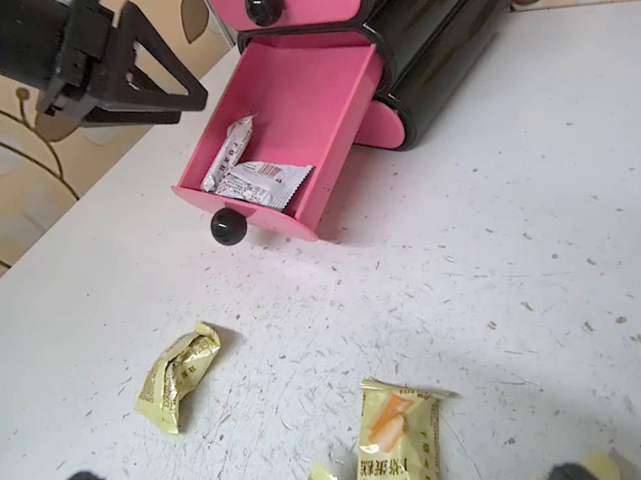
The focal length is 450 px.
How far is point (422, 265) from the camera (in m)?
0.33
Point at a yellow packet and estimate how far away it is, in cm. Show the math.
Pixel: (180, 367)
Endpoints: (154, 363), (198, 384)
Apparent span = sqrt((198 - 154)^2 + (384 - 363)^2) = 49 px
Real span ≈ 3.6 cm
Distance from the camera = focal length * real span / apparent span = 450 * 3.6 / 49 = 33.1 cm
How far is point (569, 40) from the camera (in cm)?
42.9
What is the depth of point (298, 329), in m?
0.34
